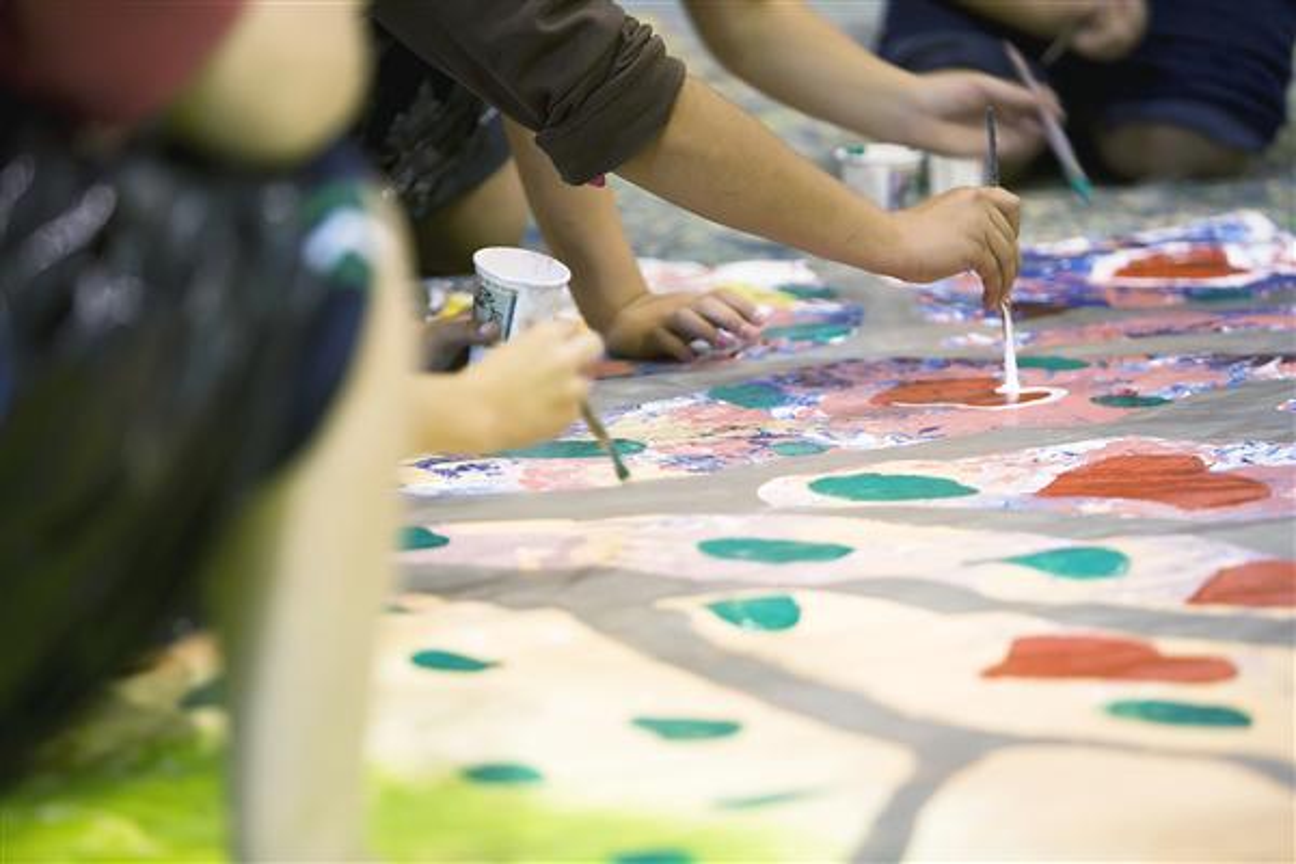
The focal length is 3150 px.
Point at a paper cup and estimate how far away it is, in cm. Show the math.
Position in the image: (519, 288)
Opposite edges: (478, 286), (567, 290)
Span in pixels = sqrt((567 - 478)**2 + (290 - 286)**2) = 89 px
Real span ~ 6.6 cm
Distance from the camera = focal length * real span / span in pixels = 3150 * 6.6 / 89 = 233.6 cm
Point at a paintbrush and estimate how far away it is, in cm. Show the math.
Position in the image: (1007, 305)
Opposite edges: (988, 106), (1014, 398)
Span in pixels = sqrt((1014 - 988)**2 + (398 - 106)**2) = 293 px
Real span ~ 22.3 cm
Distance from the camera = focal length * real span / span in pixels = 3150 * 22.3 / 293 = 239.7 cm
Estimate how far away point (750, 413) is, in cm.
236.5
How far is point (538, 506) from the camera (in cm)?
212.1
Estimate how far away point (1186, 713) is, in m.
1.798
